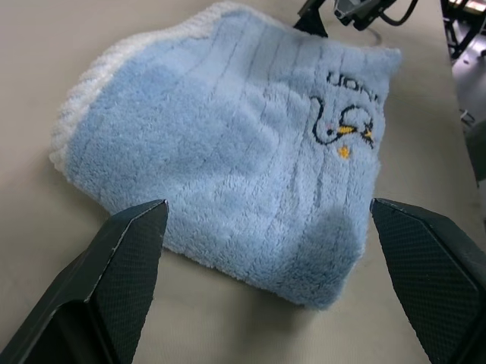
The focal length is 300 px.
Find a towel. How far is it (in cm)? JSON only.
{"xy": [228, 137], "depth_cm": 12.1}
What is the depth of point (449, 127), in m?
0.204
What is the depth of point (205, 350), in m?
0.093
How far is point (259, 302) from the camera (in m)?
0.105
